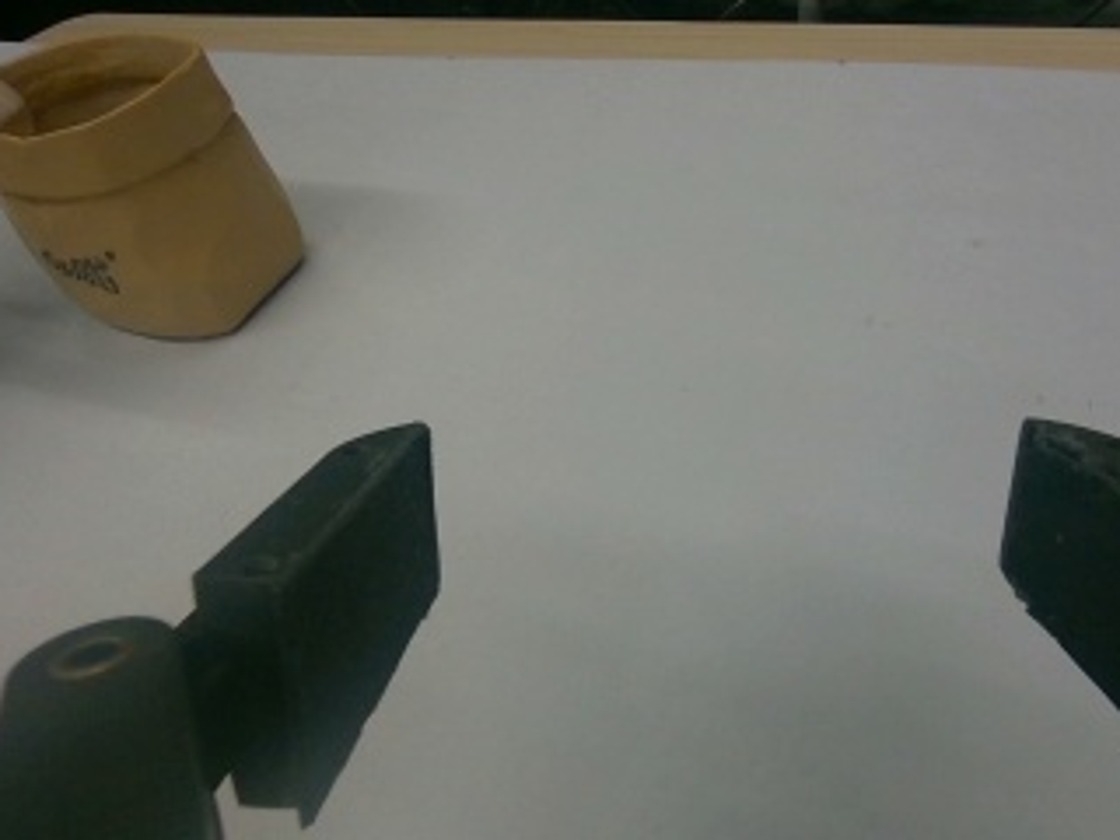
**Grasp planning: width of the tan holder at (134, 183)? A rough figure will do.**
0.08 m

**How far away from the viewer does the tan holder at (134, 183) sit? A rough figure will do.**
0.22 m

